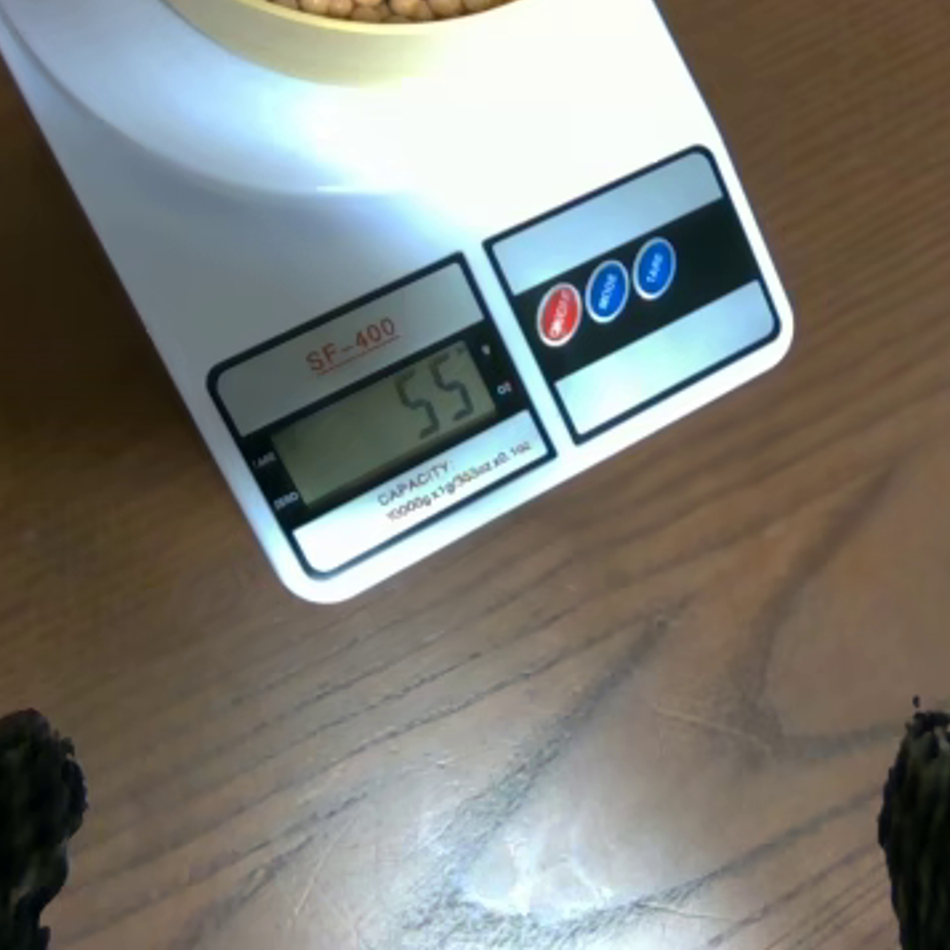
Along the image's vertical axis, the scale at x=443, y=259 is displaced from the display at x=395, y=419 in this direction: up.
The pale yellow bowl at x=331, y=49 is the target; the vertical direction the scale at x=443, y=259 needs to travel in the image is up.
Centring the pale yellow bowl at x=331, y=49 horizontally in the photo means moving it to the right.
